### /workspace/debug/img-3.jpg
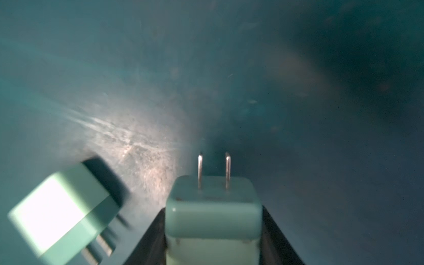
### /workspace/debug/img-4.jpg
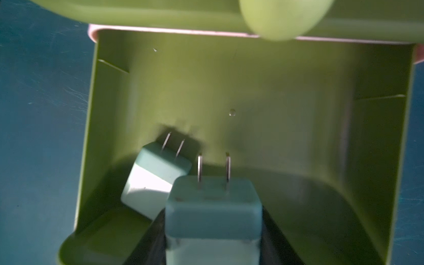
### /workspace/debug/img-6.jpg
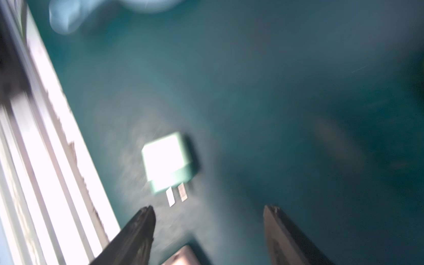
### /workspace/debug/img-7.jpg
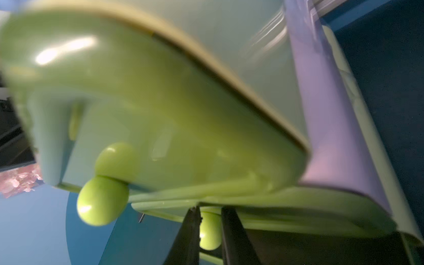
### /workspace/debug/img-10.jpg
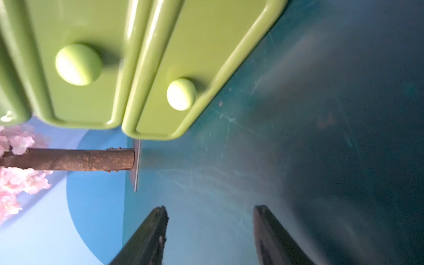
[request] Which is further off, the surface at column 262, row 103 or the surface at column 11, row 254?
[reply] The surface at column 11, row 254
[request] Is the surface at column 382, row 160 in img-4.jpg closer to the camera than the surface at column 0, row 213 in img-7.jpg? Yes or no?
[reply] Yes
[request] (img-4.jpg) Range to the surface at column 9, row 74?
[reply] 9.3 inches
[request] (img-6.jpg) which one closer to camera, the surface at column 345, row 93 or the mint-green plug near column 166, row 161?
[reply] The mint-green plug near column 166, row 161
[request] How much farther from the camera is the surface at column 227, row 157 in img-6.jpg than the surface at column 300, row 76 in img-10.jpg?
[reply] 4.1 inches
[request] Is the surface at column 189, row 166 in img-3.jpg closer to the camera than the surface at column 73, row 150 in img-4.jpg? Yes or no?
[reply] Yes
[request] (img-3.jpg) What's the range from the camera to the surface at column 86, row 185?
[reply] 4.4 inches
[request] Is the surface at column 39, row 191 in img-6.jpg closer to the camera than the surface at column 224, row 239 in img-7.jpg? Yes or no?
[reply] No
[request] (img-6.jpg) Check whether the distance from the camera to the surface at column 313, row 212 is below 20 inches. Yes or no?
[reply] Yes
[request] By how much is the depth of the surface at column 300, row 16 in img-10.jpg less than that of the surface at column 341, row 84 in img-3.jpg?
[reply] 1.5 inches
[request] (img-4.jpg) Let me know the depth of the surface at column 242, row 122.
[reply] 6.1 inches
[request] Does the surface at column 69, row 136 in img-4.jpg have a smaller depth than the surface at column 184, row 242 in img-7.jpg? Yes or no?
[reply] No
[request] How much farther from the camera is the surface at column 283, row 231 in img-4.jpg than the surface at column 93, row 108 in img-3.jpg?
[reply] 1.5 inches
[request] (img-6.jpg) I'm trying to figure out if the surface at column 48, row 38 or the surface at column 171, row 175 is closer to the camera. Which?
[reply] The surface at column 171, row 175
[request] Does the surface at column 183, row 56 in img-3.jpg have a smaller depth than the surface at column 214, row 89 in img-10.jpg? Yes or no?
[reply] Yes
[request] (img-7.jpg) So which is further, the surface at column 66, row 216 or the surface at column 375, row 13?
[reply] The surface at column 66, row 216
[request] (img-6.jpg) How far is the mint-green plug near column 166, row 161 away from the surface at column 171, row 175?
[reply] 0.6 inches
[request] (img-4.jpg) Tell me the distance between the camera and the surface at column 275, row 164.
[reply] 6.2 inches
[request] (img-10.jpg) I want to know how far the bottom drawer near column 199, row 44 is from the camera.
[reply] 4.4 inches
